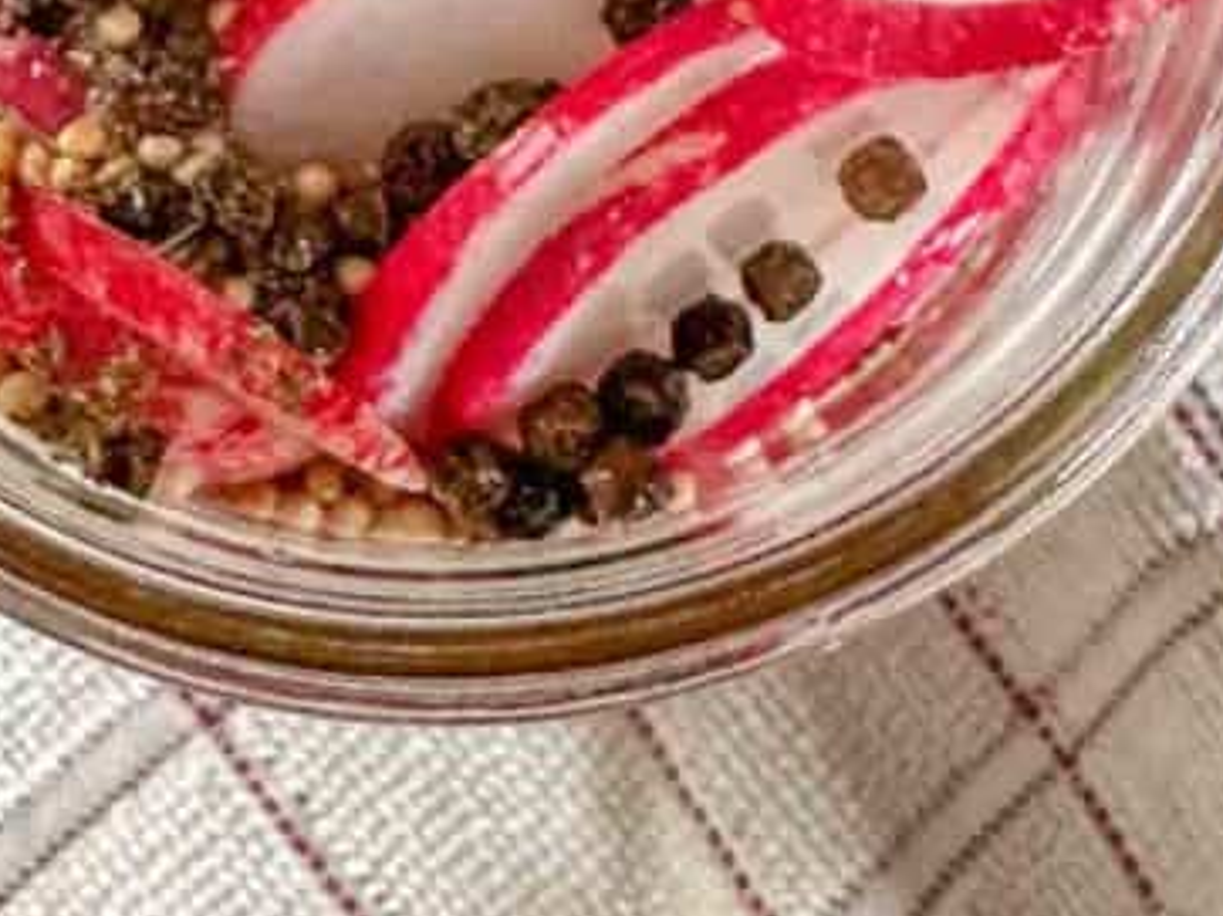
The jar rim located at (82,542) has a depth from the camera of 13 inches.
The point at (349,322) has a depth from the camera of 13 inches.
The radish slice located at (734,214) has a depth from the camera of 13 inches.
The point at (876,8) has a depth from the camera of 13 inches.
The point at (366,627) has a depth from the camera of 13 inches.
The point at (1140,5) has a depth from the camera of 13 inches.
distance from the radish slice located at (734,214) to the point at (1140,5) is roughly 1 inch
